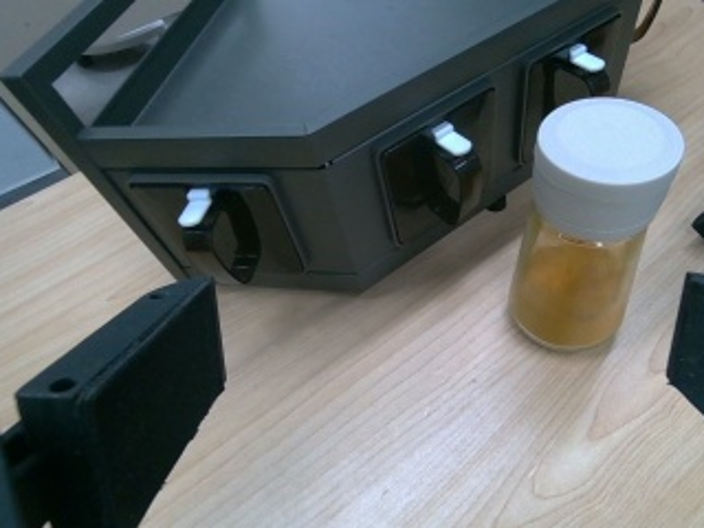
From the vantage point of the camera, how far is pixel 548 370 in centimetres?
26.3

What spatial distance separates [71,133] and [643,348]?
314mm

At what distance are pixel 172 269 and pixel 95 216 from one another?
170 millimetres

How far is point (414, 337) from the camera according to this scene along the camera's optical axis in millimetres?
292

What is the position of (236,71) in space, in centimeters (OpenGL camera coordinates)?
(-7.0, 11.8, -30.0)

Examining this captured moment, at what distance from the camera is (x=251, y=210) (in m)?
0.244

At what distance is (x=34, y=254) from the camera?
42.0 centimetres

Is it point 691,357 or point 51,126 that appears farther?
point 51,126

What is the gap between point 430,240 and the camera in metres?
0.311

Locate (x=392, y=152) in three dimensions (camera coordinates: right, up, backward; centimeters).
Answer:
(2.0, 5.3, -22.8)

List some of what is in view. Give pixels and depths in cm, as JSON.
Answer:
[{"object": "jar", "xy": [592, 221], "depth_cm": 18.9}]

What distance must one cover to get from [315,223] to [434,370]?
0.110m

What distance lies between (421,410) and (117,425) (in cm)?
21.8

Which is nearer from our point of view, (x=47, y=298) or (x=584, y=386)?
(x=584, y=386)

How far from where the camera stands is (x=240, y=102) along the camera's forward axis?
277mm

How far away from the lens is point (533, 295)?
0.245 metres

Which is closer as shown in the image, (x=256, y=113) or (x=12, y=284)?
(x=256, y=113)

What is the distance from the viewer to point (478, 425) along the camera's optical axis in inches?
9.90
